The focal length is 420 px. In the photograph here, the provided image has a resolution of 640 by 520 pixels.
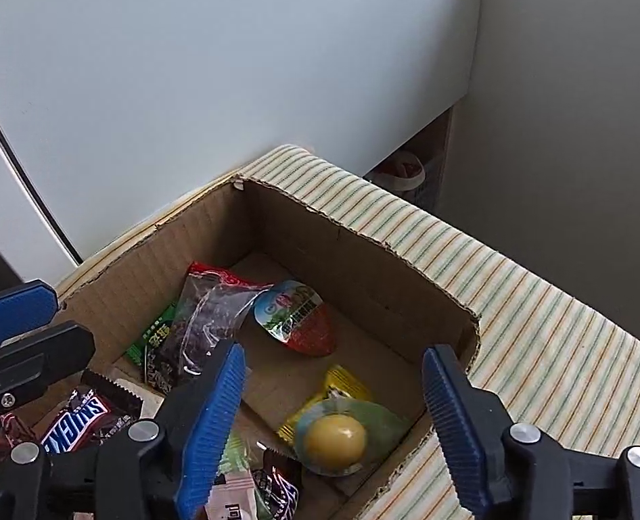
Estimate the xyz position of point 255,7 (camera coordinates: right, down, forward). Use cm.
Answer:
(-4.9, -18.6, 26.6)

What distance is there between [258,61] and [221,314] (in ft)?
0.669

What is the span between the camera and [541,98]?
21.33 inches

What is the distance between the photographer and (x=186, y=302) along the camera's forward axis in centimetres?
21.8

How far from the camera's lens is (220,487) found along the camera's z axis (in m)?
0.150

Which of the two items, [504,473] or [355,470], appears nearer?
[504,473]

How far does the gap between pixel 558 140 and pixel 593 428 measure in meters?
0.520

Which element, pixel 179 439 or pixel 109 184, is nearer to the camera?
pixel 179 439

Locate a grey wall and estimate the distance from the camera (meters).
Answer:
(632, 157), 0.479 meters

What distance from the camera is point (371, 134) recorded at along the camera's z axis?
48.9 centimetres

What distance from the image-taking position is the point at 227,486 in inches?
5.93

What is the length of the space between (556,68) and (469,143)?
0.756 ft

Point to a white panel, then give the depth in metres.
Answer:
(193, 21), 0.236 metres

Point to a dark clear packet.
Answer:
(199, 319)

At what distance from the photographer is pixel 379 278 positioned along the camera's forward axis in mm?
212

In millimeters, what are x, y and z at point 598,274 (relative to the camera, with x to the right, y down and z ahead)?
(513, 31, 646)

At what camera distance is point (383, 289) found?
0.213m

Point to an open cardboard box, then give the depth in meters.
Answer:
(382, 265), 0.204 meters

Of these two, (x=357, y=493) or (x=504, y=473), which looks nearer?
(x=504, y=473)

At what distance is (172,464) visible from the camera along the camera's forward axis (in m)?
0.073

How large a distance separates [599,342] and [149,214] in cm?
33.3
